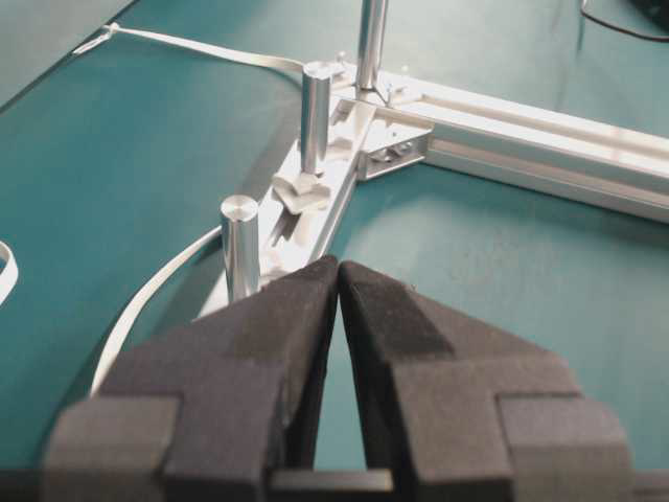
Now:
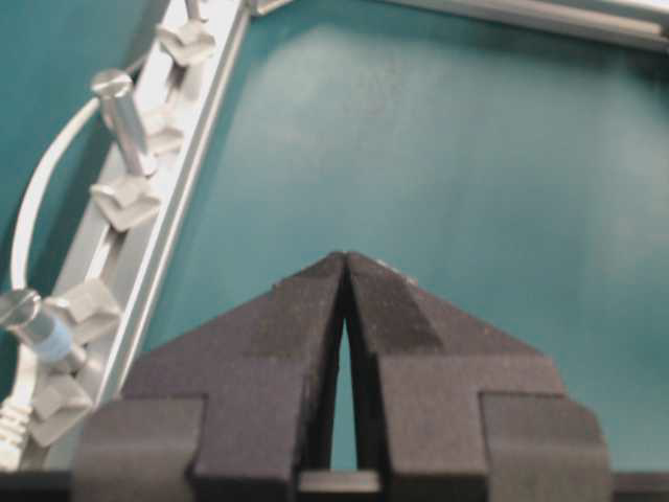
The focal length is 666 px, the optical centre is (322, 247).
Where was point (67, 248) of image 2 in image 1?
hidden
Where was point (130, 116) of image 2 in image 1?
[249, 243]
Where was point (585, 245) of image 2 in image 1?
out of view
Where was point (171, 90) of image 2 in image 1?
[280, 236]
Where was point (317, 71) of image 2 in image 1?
[421, 239]
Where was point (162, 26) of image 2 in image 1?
[278, 175]
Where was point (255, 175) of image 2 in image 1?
hidden
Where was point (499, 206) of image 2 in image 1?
[624, 394]
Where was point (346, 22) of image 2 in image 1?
[451, 197]
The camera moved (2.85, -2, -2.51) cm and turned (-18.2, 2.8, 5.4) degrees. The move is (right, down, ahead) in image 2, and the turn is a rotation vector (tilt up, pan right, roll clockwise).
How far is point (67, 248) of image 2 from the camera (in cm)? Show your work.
In image 1: hidden, so can't triangulate
Estimated depth ≈ 27.6 cm
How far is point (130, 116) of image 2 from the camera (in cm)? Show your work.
In image 1: (249, 243)
Lens distortion: small
Corrected for the turn = (249, 243) rotated by (18.2, -2.8, -5.4) degrees = (200, 32)
Disparity in y = 32 - 116 = -84 px
Pixels from centre = 32 - 247 = -215 px
Depth = (focal length · move down - pixels from centre · move ahead) / disparity = (666 · (-2) - (-215) · (-2.51)) / (-84) = (-1332 - 539.65) / (-84) = -1871.65 / (-84) = 22.3 cm
